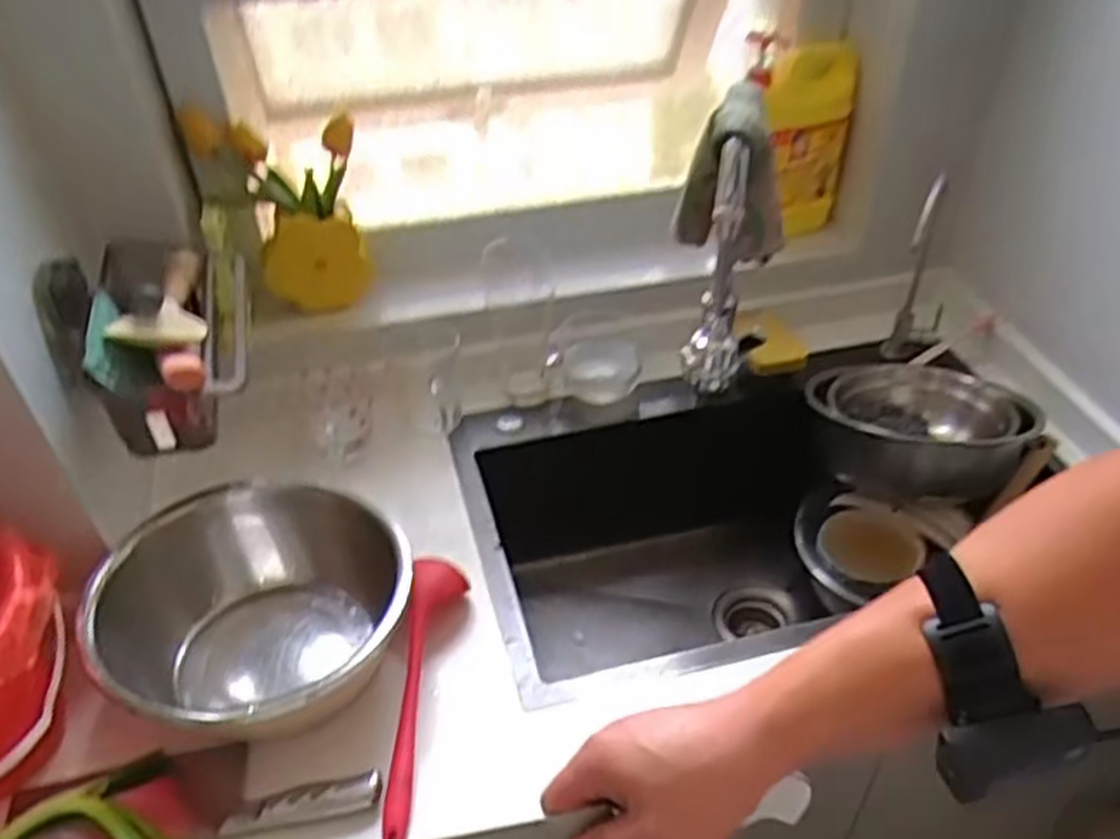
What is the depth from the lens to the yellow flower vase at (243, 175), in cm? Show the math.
Edge pixels: (333, 116), (333, 313)
Actual size across the view ≈ 23.6 cm
Size in the image = 313 - 116 = 197 px
Focal length ≈ 900 px
Distance = focal length × actual size / size in the image = 900 × 23.6 / 197 = 107.8 cm
